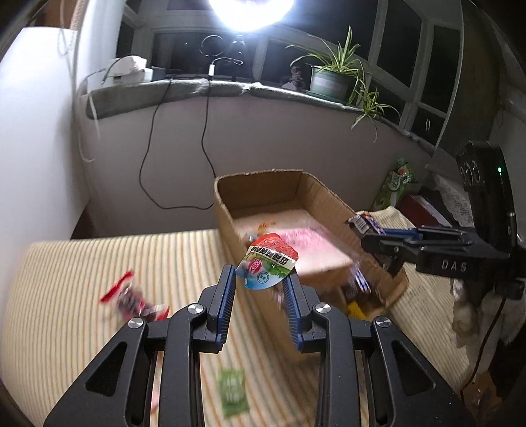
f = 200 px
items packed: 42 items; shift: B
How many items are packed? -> 42 items
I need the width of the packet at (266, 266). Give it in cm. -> 3.8 centimeters
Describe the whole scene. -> A black gripper reaches over a light wooden table, holding a small colourful item near an open brown box that has more things inside. A red item and a green item lie on the table, and another black robot arm is at the right. Behind the table are a grey partition, a potted plant, a bright lamp and dark windows.
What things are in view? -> A wooden table, an open brown box with items inside, small colourful wrapped items, a potted plant, a lamp, cables, a black gripper and another black robot arm.
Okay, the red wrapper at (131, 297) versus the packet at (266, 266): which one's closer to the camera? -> the packet
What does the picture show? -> A black gripper holds a small colourful wrapped item in front of an open brown box on a wooden table.
